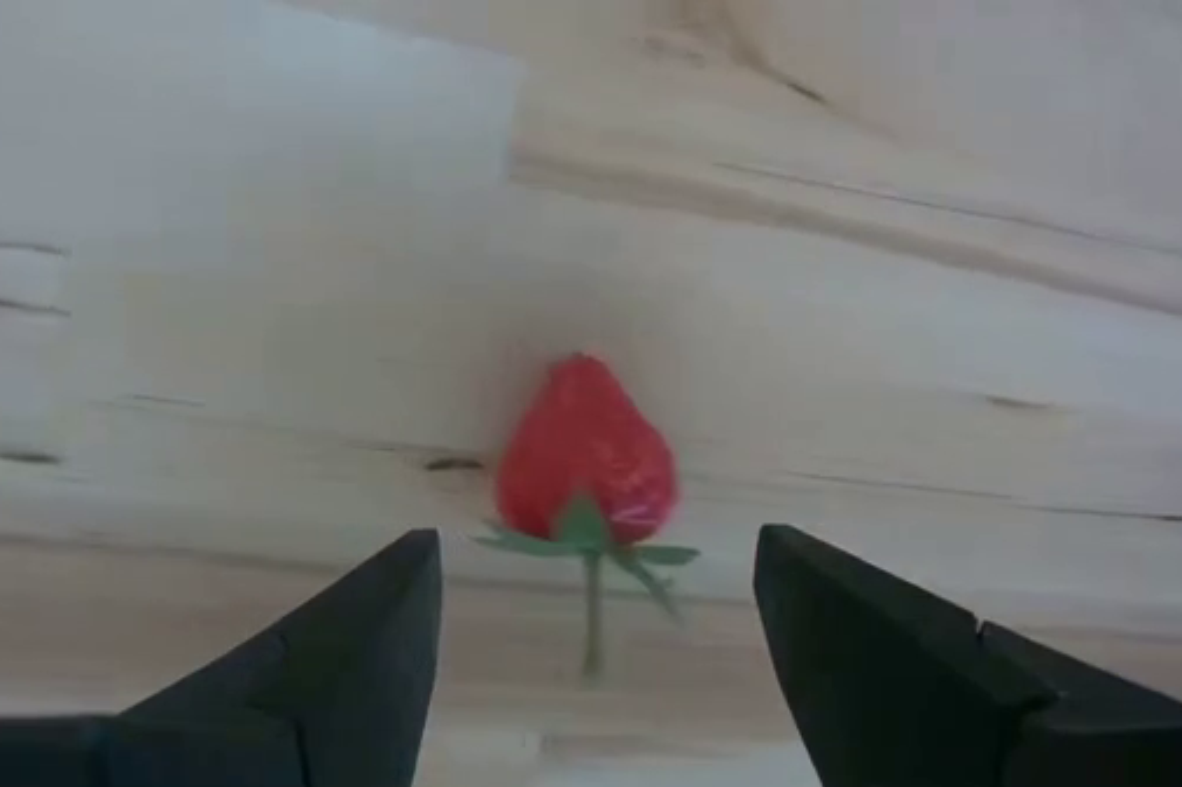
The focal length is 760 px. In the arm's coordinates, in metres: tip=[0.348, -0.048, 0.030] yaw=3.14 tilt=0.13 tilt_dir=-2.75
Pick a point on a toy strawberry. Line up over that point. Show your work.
Toy strawberry: pixel (582, 456)
Going straight down, the gripper lands at: (587, 521)
Gap right in the image ≈ 0.000 m
Gap up in the image ≈ 0.010 m
Image right, in the arm's axes = (cos(yaw), sin(yaw)) = (cos(3.14), sin(3.14)) = (-1.000, 0.002)
Image up, in the arm's axes = (-sin(yaw), cos(yaw)) = (-0.002, -1.000)
Move = gap right × image right + gap up × image up = 0.000 × (-1.000, 0.002) + 0.010 × (-0.002, -1.000) = (0.000, -0.010) m
Target = tip + move = (0.348, -0.048) + (0.000, -0.010) = (0.348, -0.058) m
Distance to move = √(0.000² + (-0.010)²) = 0.010 m
Lined up before the move (within 0.02 m)? 0.010 < 0.02, so yes
